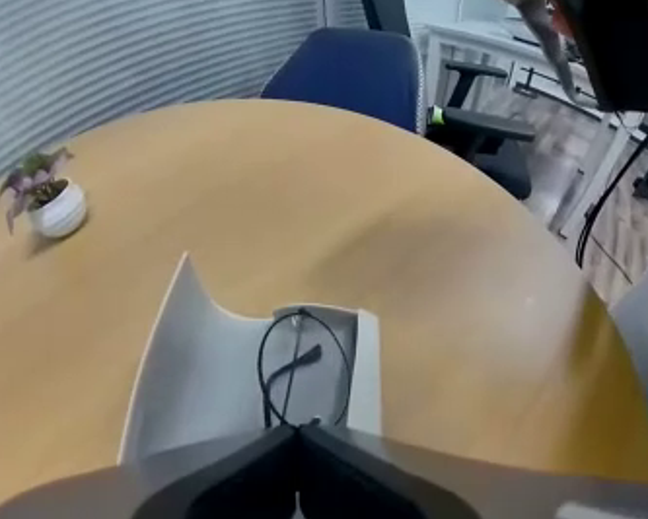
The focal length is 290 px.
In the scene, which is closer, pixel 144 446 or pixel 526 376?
pixel 144 446

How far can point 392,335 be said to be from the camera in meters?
0.172

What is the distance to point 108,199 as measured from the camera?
0.282 m

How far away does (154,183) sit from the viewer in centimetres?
29.5

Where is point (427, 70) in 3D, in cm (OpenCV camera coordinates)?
(56.2, -101.3, 142.0)

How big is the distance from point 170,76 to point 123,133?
0.292 meters

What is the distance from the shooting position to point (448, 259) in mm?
213

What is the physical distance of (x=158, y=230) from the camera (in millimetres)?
241

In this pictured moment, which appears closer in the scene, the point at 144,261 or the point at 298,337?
the point at 298,337

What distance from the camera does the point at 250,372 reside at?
0.496 feet

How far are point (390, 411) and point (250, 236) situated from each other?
164 mm

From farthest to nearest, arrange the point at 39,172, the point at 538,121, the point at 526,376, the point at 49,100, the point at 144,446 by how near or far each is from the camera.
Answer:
the point at 538,121
the point at 49,100
the point at 39,172
the point at 526,376
the point at 144,446

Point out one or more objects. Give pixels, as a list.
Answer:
- thin black glasses [304, 360]

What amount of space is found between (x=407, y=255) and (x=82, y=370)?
0.243 m

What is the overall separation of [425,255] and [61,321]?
0.942 feet

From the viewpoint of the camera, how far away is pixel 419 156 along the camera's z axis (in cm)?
31.7

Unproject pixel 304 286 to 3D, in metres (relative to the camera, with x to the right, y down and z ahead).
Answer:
(-0.013, 0.018, 0.196)

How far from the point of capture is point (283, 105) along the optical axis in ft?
1.423
